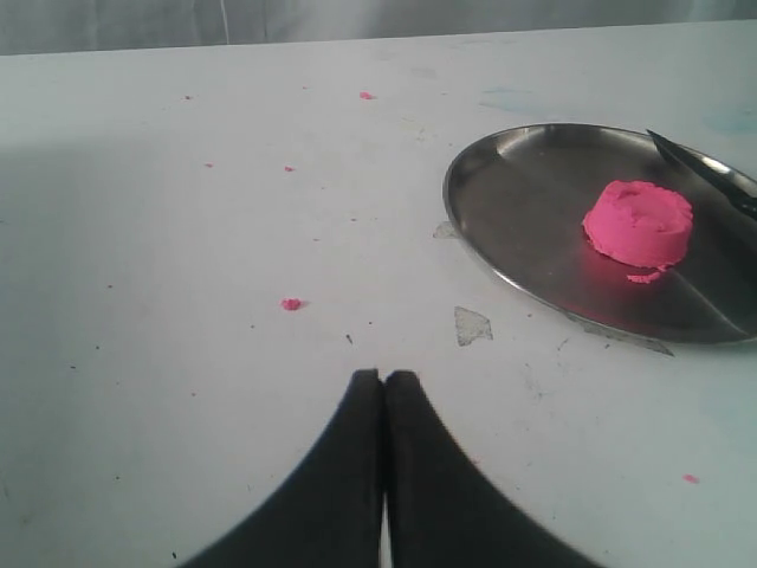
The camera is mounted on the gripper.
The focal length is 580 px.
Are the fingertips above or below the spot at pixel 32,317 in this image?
In the image, the fingertips are below the spot at pixel 32,317.
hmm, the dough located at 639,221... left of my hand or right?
It's right for the dough located at 639,221.
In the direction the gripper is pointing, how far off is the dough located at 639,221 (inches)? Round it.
10 in from the fingertips.
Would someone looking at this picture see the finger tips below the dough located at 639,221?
Yes.
